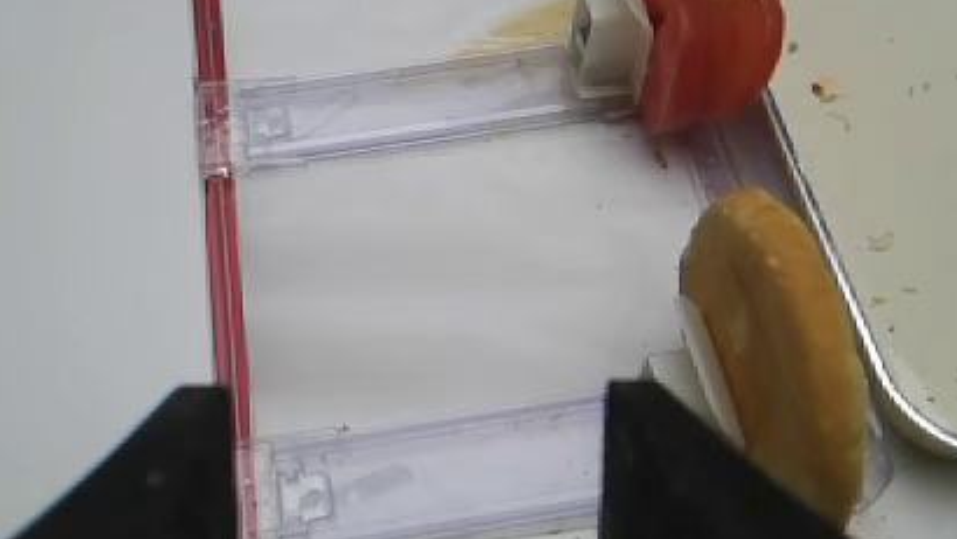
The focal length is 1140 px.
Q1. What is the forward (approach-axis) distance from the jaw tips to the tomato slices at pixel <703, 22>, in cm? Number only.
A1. 25.0

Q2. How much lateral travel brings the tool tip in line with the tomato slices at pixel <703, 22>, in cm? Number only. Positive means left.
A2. -9.3

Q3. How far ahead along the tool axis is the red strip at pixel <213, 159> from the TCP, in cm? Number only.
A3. 27.5

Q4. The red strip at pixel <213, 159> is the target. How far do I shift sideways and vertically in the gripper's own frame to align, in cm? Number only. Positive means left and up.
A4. (6.7, -6.2)

